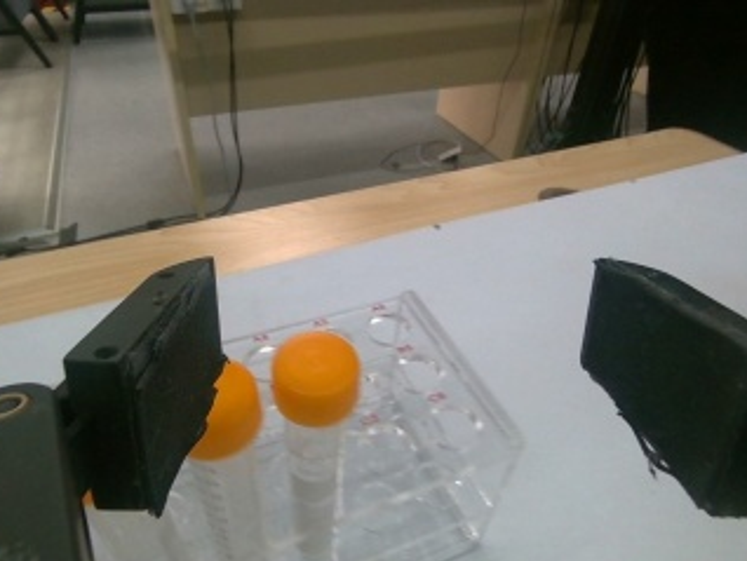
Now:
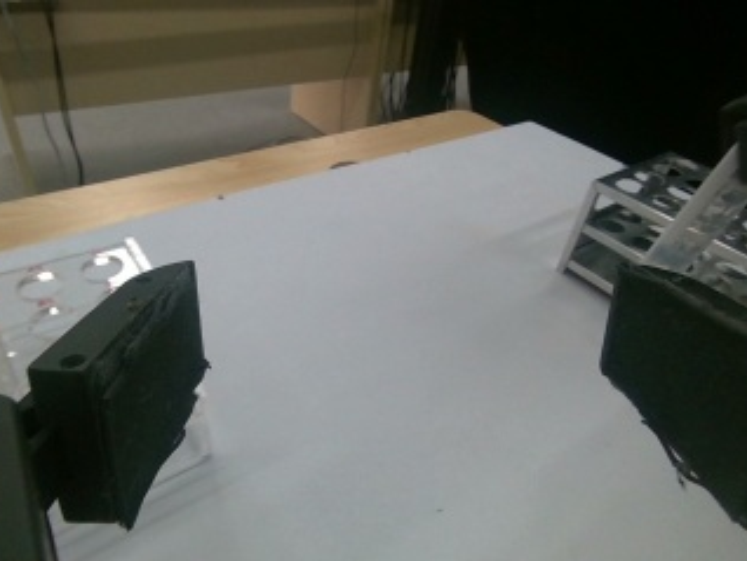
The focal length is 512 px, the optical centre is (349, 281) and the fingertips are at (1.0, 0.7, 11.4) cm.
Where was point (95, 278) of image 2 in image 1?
[381, 339]
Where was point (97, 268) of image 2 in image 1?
[380, 327]
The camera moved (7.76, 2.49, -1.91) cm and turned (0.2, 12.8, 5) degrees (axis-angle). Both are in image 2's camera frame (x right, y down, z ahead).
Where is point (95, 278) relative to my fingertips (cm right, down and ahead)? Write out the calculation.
Same point in image 1: (381, 339)
Lens distortion: small
Corrected for the turn = (381, 339) rotated by (-0.2, -12.8, -5) degrees = (271, 343)
Shift in x = 271 - 95 = 176 px
Pixels from centre = 271 - 349 = -78 px
Depth = (focal length * move right - pixels from centre * move ahead) / shift = (512 * 7.76 - (-78) * (-1.91)) / 176 = (3973.12 - 148.98) / 176 = 3824.14 / 176 = 21.7 cm
Right of the camera: about -10.9 cm
Down from the camera: about -0.2 cm
From the fingertips = (right, down, depth) - fingertips = (-10.9, -0.2, 21.7) - (1.0, 0.7, 11.4) = (-11.9, -0.9, 10.3) cm
Would the fingertips close on that exact spot? no
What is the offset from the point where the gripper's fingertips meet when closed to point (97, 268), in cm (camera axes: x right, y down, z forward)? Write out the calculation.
Same point in image 1: (380, 327)
Lens distortion: small
Corrected for the turn = (380, 327) rotated by (-0.2, -12.8, -5) degrees = (269, 331)
Shift in x = 269 - 97 = 172 px
Pixels from centre = 269 - 349 = -80 px
Depth = (focal length * move right - pixels from centre * move ahead) / shift = (512 * 7.76 - (-80) * (-1.91)) / 172 = (3973.12 - 152.8) / 172 = 3820.32 / 172 = 22.2 cm
Right of the camera = (x - centre x) * depth / focal length = (97 - 349) * 22.2 / 512 = -10.9 cm
Down from the camera = (y - centre y) * depth / focal length = (268 - 281) * 22.2 / 512 = -0.6 cm
From the fingertips = (right, down, depth) - fingertips = (-10.9, -0.6, 22.2) - (1.0, 0.7, 11.4) = (-11.9, -1.3, 10.8) cm
Would the fingertips close on that exact spot? no
